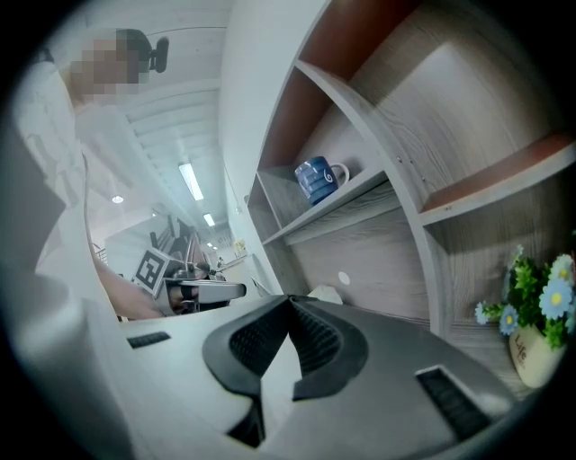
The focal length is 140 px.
Q1. Estimate the camera's range to the point at (191, 180). (Unit: inches)
A1. 73.8 inches

Q2. Locate the blue cup and estimate the distance from the camera (inches).
A2. (319, 179), 9.9 inches

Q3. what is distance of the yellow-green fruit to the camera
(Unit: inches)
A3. This image doesn't seem to have a yellow-green fruit in it.

